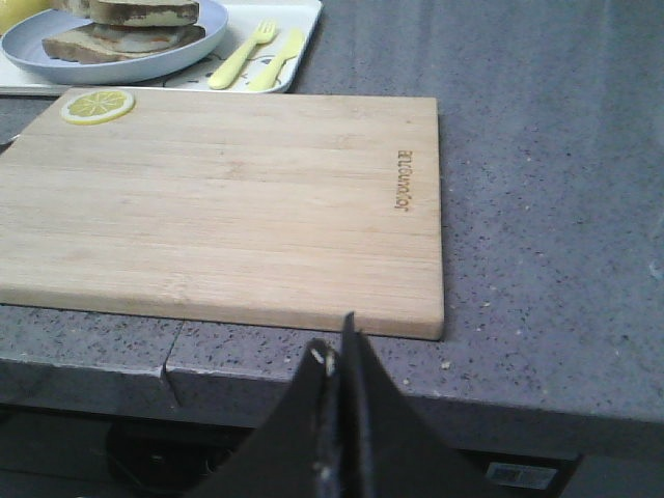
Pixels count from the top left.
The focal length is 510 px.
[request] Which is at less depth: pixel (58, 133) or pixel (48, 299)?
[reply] pixel (48, 299)
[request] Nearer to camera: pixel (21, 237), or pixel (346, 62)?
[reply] pixel (21, 237)
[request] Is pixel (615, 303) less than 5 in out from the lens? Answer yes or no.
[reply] No
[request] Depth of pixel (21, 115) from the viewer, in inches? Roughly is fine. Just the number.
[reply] 18
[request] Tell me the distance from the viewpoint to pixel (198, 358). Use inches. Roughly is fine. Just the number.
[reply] 10
